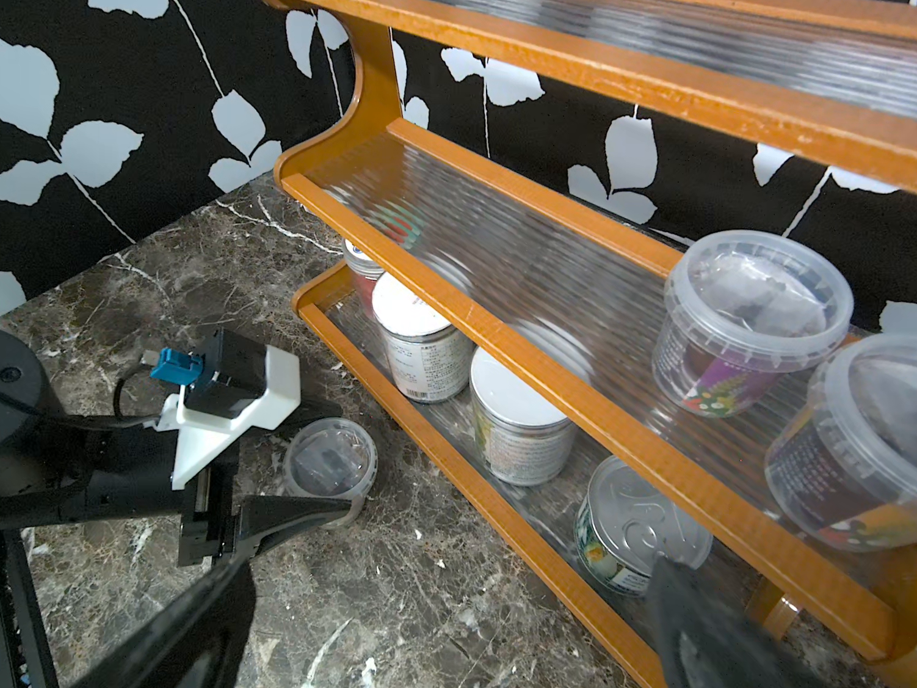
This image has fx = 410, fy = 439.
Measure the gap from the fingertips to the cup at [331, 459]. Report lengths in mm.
It measures 258 millimetres.
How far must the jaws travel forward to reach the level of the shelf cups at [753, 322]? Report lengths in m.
About 0.101 metres along the axis.
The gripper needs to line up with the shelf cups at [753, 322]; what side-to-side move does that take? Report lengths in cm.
13.2 centimetres to the right, approximately.
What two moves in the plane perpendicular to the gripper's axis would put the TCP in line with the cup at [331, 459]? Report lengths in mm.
It's 94 millimetres to the left and 139 millimetres down.
